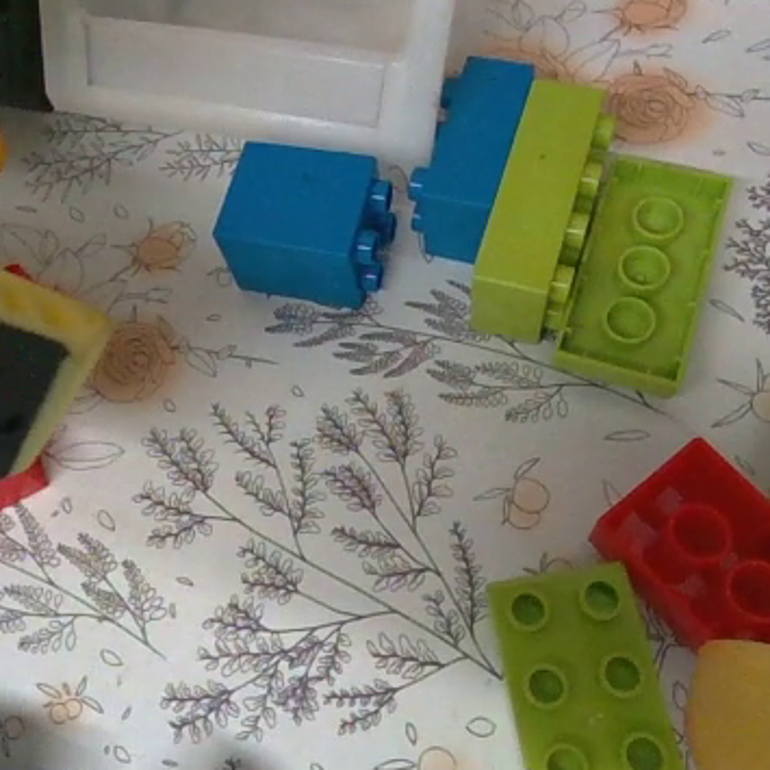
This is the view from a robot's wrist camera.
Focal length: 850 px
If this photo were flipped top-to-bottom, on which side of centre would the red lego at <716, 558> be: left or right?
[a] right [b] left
a

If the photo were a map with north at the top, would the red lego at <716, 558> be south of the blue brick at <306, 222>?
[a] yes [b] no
a

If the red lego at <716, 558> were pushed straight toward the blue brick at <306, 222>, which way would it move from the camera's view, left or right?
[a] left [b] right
a

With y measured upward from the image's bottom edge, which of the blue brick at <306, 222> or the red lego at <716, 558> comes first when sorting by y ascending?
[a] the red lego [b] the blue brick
a

